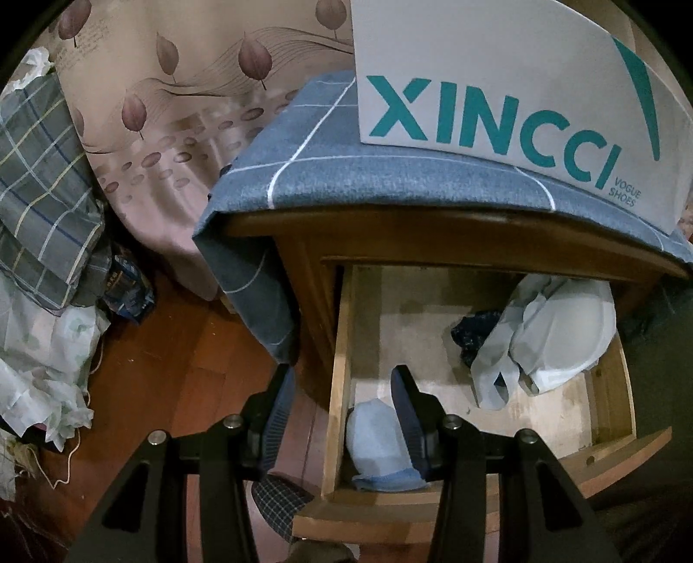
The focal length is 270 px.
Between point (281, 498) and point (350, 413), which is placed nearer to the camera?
point (350, 413)

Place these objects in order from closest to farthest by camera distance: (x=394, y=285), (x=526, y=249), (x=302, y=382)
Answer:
(x=526, y=249) < (x=394, y=285) < (x=302, y=382)

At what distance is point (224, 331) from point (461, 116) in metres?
0.657

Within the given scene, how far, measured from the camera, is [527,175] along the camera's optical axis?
0.347 ft

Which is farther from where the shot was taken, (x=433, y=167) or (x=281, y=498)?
(x=281, y=498)

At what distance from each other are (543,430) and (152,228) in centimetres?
75.8

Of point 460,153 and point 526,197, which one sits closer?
point 526,197

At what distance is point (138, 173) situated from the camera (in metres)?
0.384

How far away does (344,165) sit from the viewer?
10.9cm

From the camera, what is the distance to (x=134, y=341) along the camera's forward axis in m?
0.635

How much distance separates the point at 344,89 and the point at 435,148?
19.5 centimetres

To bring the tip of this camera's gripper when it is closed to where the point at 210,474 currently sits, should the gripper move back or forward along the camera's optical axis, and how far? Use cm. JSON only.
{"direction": "back", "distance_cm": 7.9}

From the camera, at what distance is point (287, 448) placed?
468 millimetres

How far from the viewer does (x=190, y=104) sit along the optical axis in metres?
0.302

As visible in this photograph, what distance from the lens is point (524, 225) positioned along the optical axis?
109mm

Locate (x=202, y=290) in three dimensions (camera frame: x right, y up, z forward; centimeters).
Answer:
(-33.9, 2.1, 58.4)

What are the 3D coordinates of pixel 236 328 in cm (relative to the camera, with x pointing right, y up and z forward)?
(-26.4, -7.2, 62.8)

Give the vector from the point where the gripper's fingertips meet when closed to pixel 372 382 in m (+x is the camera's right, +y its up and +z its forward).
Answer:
(0.033, -0.056, 0.151)

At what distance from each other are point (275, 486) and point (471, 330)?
42.4 cm

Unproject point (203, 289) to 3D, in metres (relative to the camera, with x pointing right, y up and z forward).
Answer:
(-0.332, 0.024, 0.576)

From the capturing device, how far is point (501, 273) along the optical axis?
1.122 ft

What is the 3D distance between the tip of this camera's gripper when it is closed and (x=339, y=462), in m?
0.115

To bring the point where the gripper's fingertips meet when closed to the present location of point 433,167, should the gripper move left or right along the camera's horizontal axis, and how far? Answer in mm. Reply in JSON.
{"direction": "right", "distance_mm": 42}

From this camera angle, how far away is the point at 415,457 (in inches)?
2.86

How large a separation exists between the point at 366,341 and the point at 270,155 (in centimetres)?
23.0

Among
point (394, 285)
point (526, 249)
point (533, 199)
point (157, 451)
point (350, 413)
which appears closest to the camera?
point (157, 451)

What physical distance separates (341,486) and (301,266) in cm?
18.3
